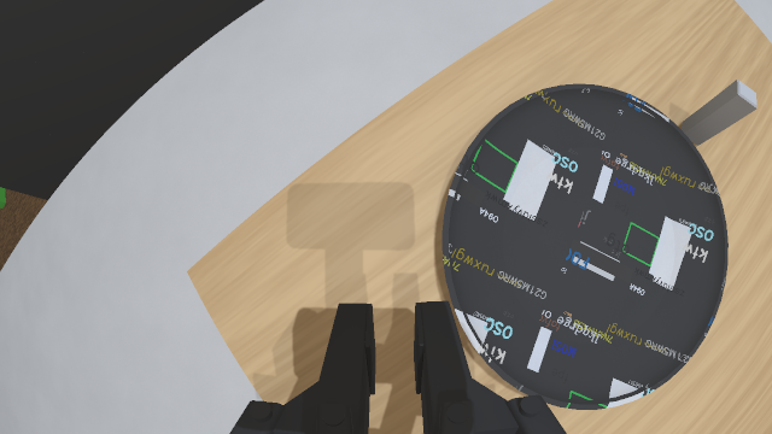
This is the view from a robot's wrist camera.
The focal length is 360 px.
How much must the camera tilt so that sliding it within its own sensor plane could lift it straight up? around 77°
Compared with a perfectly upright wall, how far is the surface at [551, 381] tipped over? around 58°
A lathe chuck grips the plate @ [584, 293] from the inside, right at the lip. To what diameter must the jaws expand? around 135 mm
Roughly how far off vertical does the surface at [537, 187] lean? around 90°
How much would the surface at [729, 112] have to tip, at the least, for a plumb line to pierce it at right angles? around 90°
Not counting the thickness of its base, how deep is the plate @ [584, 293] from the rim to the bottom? around 14 mm
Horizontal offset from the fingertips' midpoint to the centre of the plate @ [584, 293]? around 88 mm
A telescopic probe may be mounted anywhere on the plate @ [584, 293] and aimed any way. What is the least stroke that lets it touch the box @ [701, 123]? around 11 mm
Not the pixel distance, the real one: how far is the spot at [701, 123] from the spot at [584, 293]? around 103 mm
